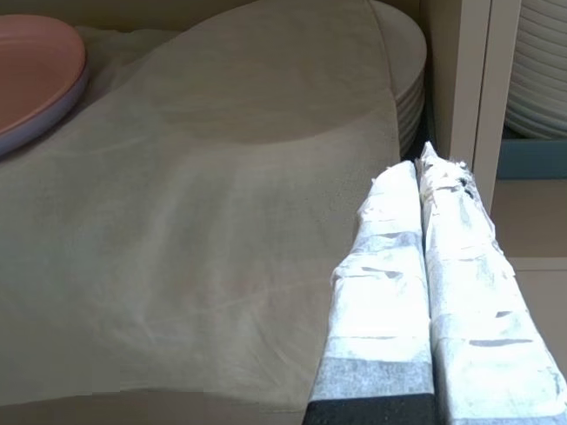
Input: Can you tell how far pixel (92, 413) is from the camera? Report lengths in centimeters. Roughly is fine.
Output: Pixel (92, 413) sits about 66 centimeters away.
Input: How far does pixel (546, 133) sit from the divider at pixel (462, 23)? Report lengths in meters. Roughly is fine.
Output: The distance is about 0.19 meters.
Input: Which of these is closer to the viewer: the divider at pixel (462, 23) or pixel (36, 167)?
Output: Looks like the divider at pixel (462, 23).
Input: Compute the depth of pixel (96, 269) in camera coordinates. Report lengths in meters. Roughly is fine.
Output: Roughly 0.42 meters from the viewpoint.
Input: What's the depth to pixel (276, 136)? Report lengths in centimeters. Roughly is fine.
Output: Its depth is about 40 centimeters.
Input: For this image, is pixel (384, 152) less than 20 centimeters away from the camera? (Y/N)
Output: N
